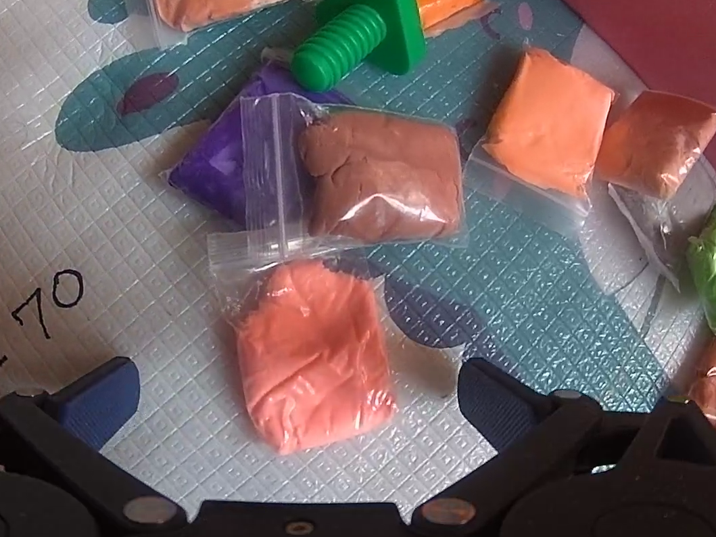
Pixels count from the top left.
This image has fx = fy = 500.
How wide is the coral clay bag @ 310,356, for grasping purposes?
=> 0.044 m
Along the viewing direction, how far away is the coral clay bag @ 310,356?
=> 0.142 m
